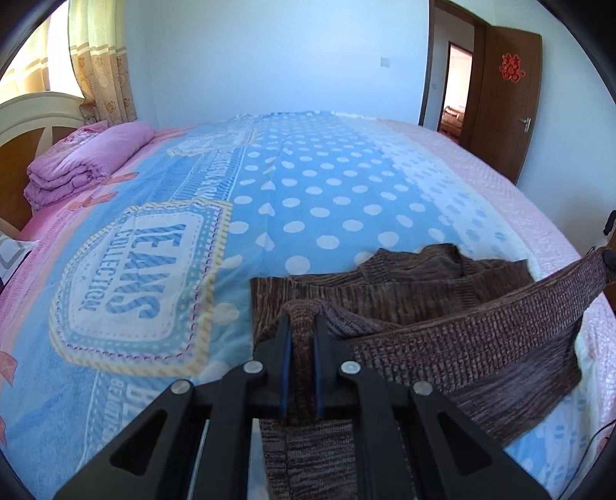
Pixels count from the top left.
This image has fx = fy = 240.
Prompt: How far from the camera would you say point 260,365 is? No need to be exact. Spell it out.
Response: Three inches.

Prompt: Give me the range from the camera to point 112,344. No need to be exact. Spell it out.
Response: Seven inches.

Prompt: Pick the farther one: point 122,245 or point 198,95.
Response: Point 198,95.

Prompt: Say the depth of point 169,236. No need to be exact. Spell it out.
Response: Twelve inches.

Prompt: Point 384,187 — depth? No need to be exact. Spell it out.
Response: Seventeen inches.

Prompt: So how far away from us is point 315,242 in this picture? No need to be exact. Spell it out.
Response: Twelve inches.

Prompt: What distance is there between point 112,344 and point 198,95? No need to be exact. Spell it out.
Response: Eighty-one inches.

